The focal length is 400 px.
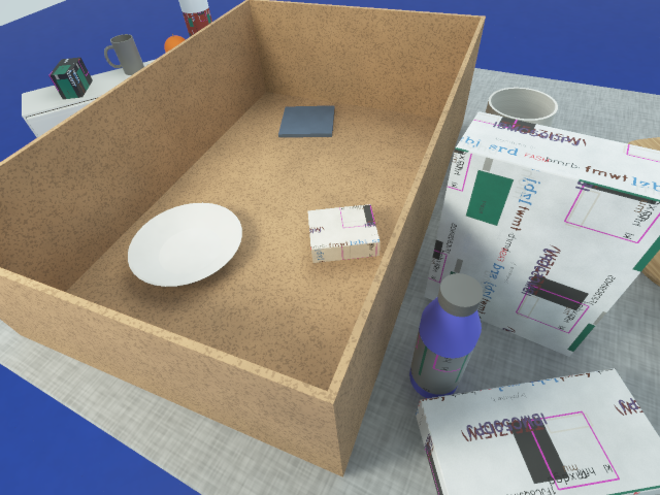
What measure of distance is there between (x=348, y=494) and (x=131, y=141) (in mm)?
490

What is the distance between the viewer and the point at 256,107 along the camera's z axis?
2.545 feet

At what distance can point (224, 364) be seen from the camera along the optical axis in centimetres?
24.4

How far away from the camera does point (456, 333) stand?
301 millimetres

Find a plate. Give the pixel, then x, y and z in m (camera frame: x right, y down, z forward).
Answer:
(185, 244), at (-0.194, -0.003, 0.535)

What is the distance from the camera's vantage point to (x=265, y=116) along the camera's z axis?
75.3 cm

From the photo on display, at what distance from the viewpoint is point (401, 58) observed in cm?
66.4

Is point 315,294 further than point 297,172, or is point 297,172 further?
point 297,172

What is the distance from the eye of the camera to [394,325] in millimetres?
442

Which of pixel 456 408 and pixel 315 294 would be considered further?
pixel 315 294

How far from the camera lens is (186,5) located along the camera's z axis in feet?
4.187

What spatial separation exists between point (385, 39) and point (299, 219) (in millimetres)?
341

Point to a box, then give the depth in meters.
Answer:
(343, 233), 0.500 meters

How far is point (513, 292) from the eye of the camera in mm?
387

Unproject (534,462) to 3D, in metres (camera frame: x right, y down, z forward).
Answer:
(0.160, 0.168, 0.311)

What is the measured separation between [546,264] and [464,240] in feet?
0.231

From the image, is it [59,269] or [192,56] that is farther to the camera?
[192,56]

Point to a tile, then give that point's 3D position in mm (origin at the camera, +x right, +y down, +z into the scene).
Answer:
(307, 122), at (-40, -225, 717)

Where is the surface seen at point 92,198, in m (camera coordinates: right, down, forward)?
(-0.298, -0.061, 0.500)

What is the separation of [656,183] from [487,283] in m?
0.161
